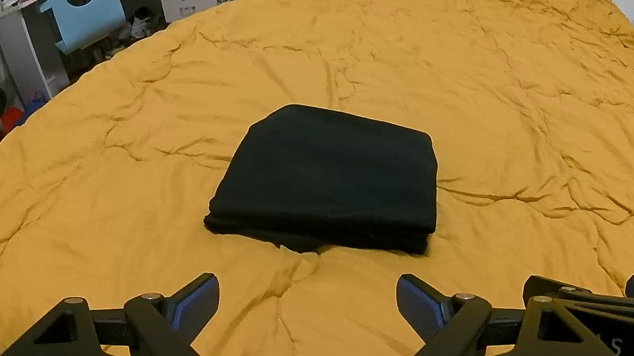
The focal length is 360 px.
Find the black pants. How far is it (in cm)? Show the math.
Position in the image: (329, 179)
Endpoints: (230, 161), (437, 209)
Size in the image = √((437 − 230)² + (209 − 161)²) = 212 px
Physical size ≈ 21.2 cm
Depth = focal length × physical size ÷ size in the image = 360 × 21.2 ÷ 212 = 36.0 cm
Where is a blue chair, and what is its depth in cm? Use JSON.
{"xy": [85, 3], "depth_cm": 136.8}
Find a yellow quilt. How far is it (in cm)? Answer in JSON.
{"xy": [471, 77], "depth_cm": 60.3}
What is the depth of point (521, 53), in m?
0.701
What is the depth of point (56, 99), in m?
0.516
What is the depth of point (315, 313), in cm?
26.4
